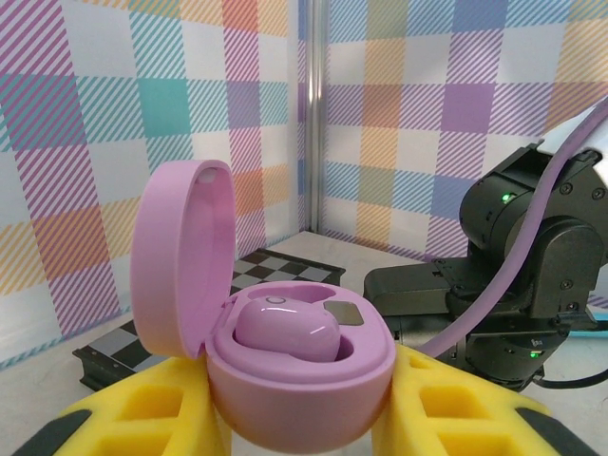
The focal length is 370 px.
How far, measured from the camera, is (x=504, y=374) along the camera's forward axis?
9.77 inches

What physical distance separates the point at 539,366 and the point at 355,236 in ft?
2.28

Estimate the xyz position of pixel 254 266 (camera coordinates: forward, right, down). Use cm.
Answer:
(63.3, -7.5, 6.3)

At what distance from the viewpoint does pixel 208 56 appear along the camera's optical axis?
0.64m

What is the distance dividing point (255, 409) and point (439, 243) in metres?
0.81

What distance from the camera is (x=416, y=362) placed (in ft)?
0.25

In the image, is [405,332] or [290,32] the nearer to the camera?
[405,332]

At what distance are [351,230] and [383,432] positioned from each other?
2.876ft

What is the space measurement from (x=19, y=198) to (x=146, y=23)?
12.04 inches

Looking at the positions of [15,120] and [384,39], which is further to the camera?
[384,39]

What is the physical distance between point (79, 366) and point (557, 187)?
20.70 inches

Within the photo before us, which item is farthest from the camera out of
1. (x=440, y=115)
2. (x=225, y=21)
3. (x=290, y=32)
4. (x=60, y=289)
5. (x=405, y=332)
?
(x=290, y=32)

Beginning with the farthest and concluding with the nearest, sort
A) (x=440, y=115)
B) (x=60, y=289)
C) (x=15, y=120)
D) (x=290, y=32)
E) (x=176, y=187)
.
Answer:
(x=290, y=32)
(x=440, y=115)
(x=60, y=289)
(x=15, y=120)
(x=176, y=187)

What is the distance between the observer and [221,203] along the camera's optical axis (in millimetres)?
98

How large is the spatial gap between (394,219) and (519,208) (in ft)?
2.15

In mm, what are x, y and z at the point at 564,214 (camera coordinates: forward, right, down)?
(198, 142, -8)

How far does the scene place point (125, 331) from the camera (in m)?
0.46

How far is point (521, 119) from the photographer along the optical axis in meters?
0.65

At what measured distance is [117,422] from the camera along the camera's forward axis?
5.7 cm

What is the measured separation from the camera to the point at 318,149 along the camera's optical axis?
90.8 cm

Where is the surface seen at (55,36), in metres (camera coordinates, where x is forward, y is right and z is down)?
(0.461, -0.304, -0.241)

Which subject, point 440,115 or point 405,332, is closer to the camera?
point 405,332

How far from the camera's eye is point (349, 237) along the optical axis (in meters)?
0.94
